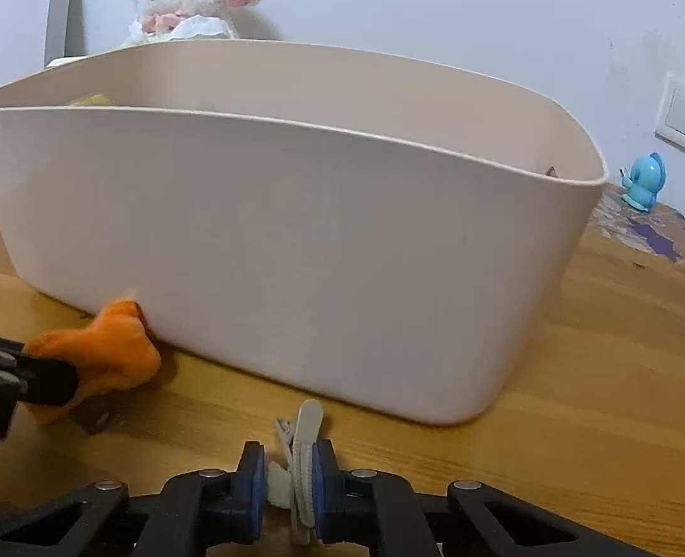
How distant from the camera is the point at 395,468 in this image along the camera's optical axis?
17.6 centimetres

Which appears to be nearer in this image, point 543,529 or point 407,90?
point 543,529

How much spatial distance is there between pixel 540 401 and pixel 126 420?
195 mm

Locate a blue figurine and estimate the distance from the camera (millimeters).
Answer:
[642,180], 473 millimeters

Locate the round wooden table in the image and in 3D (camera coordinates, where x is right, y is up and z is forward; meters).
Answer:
(608,420), at (0.141, -0.067, 0.210)

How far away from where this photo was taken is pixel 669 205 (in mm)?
543

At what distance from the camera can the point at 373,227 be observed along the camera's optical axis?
0.448ft

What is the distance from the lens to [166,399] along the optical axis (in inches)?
7.45

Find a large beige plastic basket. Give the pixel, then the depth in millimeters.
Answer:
(279, 256), 153 millimeters

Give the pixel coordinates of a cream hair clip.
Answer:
(304, 465)

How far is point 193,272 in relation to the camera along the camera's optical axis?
0.557ft

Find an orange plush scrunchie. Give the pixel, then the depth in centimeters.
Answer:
[102,357], 17.1 centimeters

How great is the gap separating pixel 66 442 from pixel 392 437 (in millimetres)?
138

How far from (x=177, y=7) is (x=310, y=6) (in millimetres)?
165

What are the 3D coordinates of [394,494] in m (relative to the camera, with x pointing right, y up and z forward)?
(0.011, -0.042, 0.086)

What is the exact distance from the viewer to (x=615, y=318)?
11.34 inches

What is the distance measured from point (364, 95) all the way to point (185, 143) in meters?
0.205

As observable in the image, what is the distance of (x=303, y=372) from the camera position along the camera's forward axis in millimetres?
186

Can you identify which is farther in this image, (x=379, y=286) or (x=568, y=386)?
(x=568, y=386)

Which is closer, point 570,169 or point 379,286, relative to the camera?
point 379,286

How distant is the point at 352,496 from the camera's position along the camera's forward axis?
0.096 metres

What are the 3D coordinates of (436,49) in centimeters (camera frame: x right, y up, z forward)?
(12.0, 28.0, 52.1)
